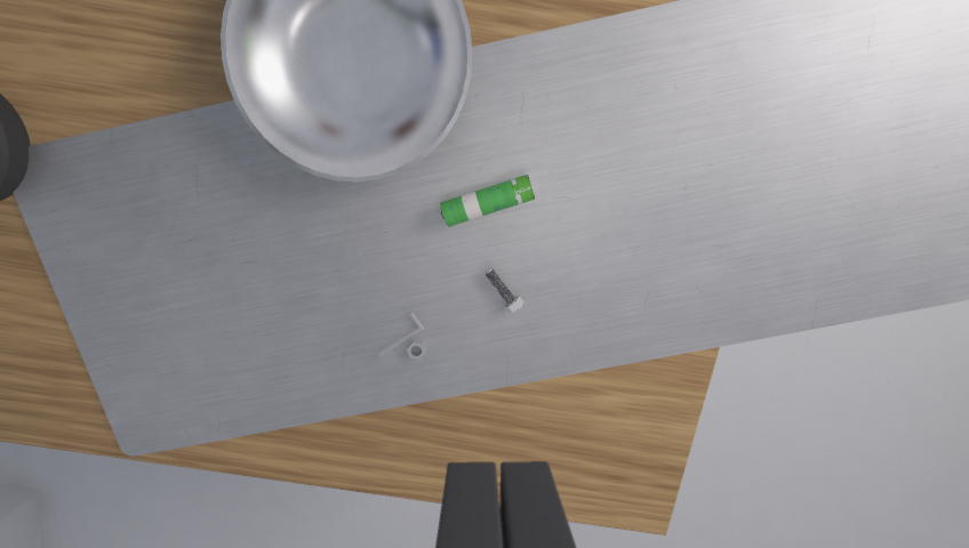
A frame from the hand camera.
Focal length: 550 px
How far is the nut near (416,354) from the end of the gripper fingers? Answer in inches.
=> 12.8 inches
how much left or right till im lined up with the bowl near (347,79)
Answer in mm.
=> Left 86 millimeters
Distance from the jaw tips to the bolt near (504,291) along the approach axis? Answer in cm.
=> 29.8 centimeters
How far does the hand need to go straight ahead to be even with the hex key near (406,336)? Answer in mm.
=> 307 millimeters
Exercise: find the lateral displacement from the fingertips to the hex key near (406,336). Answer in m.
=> Left 0.053 meters
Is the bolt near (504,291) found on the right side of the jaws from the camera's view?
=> Yes
